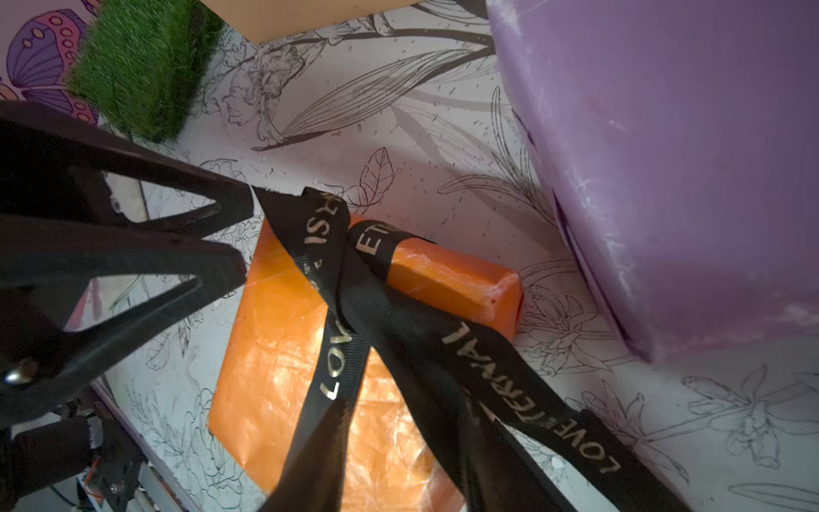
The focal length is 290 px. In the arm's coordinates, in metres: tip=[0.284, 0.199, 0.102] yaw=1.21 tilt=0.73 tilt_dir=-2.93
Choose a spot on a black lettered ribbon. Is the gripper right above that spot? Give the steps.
Black lettered ribbon: pixel (341, 283)
Spot straight below the gripper: (417, 403)
Offset right in the picture ~ -0.029 m
Offset up in the picture ~ 0.040 m
Picture right, in the arm's axes = (cos(yaw), sin(yaw)) = (cos(1.21), sin(1.21)) = (0.353, 0.936)
Picture up, in the arm's axes = (-sin(yaw), cos(yaw)) = (-0.936, 0.353)
Move = offset right * picture right + offset up * picture up = -0.029 * (0.353, 0.936) + 0.040 * (-0.936, 0.353) = (-0.048, -0.013) m
Goal = tip + move = (0.284, 0.199) + (-0.048, -0.013) = (0.236, 0.186) m
Length of the move = sqrt((-0.048)**2 + (-0.013)**2) = 0.050 m
Lined up (within 0.02 m)? 0.050 >= 0.02, so no
